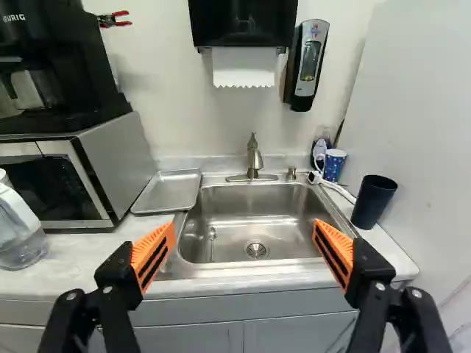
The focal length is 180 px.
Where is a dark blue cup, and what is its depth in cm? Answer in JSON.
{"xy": [374, 201], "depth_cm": 52.6}
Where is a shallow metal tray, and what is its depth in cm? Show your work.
Pixel: (167, 193)
Opposite edges: (141, 193), (198, 189)
Span in pixels = sqrt((198 - 141)^2 + (193 - 189)^2) = 57 px
Real span: about 24.1 cm
Depth = focal length * real span / span in pixels = 180 * 24.1 / 57 = 76.1 cm
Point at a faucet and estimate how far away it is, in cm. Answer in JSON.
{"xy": [254, 158], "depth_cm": 62.6}
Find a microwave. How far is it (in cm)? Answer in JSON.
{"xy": [66, 176], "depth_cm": 46.3}
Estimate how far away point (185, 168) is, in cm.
91.1
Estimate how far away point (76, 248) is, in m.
0.528
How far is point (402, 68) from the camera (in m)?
0.507
